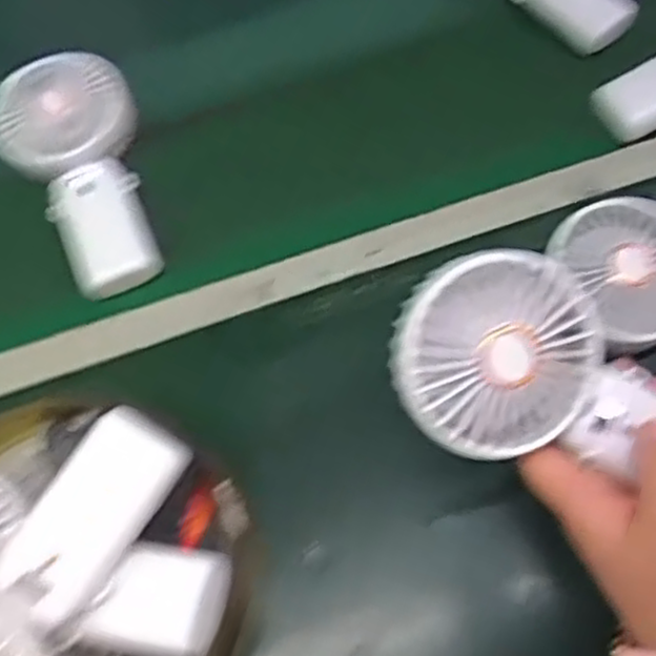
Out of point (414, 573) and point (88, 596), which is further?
point (414, 573)

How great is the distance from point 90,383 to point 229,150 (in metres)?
0.230

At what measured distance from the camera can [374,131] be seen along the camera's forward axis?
63.9cm

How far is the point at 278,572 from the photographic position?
44.6cm

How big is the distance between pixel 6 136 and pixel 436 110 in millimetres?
310

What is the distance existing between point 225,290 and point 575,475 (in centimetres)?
26.3

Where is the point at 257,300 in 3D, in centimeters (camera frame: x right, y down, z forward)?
(-4.5, -1.8, 52.0)

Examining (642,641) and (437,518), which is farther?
(437,518)

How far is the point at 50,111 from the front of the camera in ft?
1.867

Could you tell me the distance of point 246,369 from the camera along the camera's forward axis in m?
0.482

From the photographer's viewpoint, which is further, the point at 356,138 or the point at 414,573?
the point at 356,138

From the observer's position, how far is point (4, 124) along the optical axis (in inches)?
22.26

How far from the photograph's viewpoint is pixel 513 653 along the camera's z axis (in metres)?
0.429

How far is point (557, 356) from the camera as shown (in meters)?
0.339

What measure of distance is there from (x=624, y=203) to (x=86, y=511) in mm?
331

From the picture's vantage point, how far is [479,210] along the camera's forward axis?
0.519 metres

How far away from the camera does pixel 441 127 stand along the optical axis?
62.4 centimetres

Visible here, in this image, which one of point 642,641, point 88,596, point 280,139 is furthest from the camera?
point 280,139

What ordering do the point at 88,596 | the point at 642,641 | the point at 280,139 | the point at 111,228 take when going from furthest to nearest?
the point at 280,139 → the point at 111,228 → the point at 88,596 → the point at 642,641

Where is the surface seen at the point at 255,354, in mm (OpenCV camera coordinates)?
(-42, 16, 488)

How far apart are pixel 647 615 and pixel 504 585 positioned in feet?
0.361

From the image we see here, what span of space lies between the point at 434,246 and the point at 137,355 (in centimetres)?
20.0

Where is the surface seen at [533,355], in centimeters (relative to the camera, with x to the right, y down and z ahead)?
(8.9, 1.2, 33.6)
